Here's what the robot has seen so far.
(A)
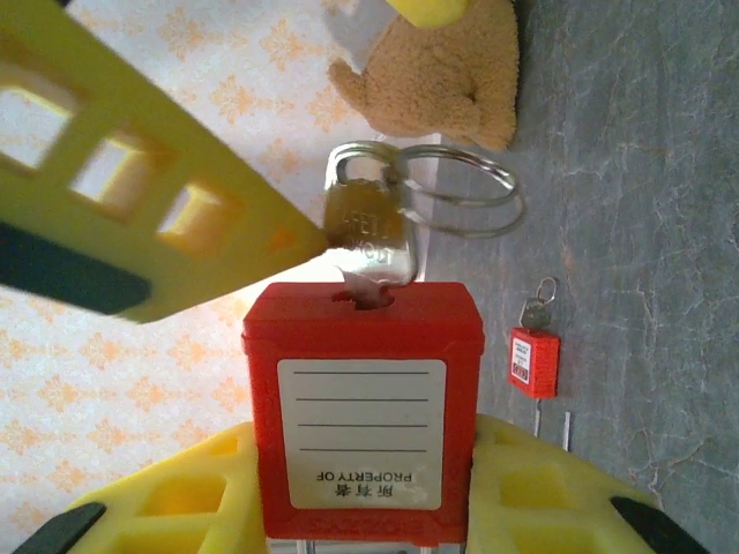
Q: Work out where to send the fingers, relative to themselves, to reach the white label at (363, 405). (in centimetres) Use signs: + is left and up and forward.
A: (0.1, 2.1, -1.2)
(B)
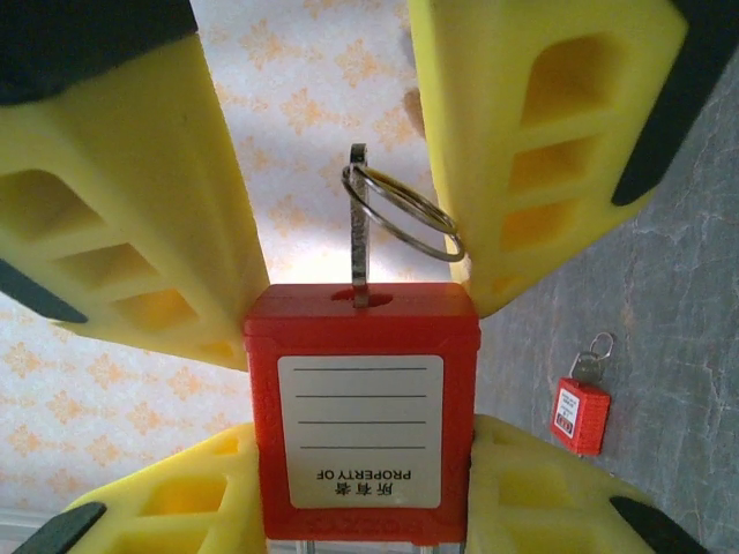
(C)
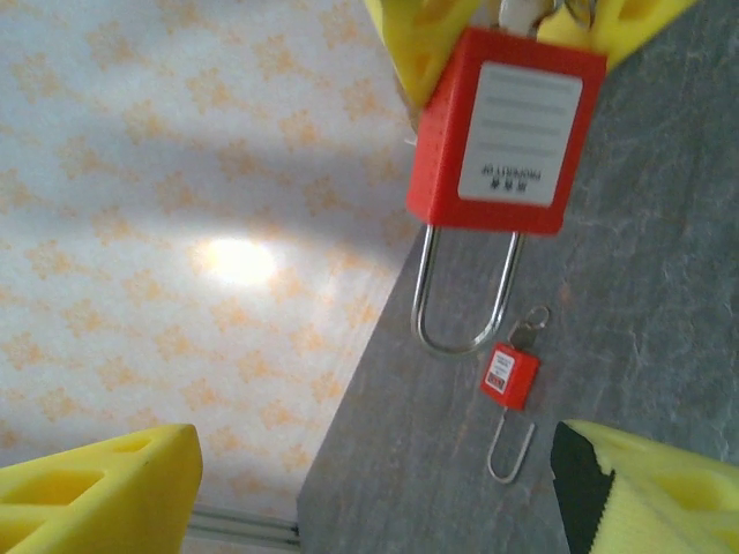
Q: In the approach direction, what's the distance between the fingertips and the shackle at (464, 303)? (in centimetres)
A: 37.5
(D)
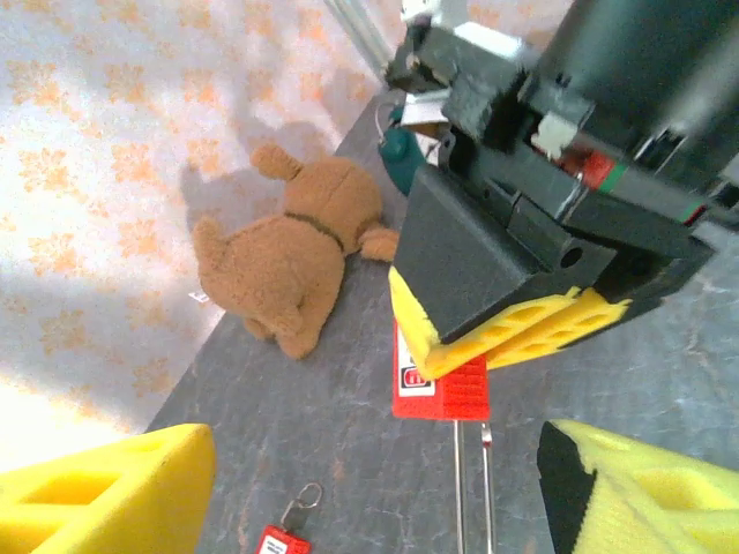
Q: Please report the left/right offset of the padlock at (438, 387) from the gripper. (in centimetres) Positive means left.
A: -2.4
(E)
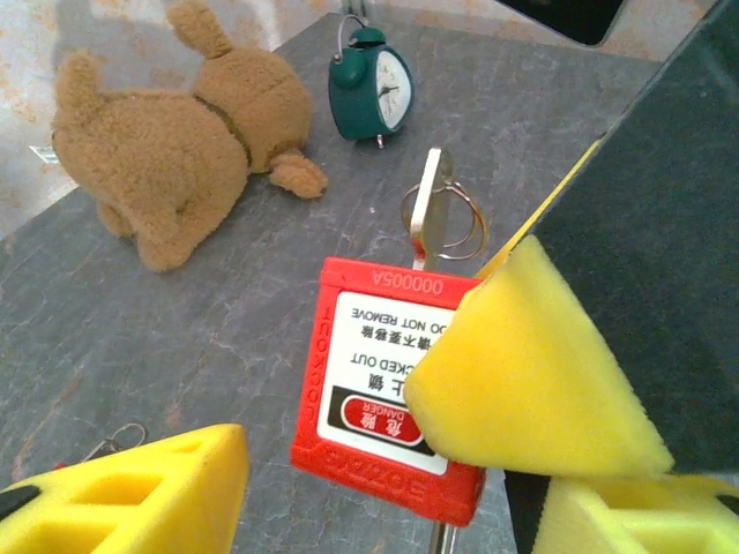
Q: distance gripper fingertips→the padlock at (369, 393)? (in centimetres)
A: 1.4
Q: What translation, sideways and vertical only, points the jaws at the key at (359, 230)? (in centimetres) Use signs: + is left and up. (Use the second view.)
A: (0.2, 4.7)
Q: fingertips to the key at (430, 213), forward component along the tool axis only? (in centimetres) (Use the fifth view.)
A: 2.1
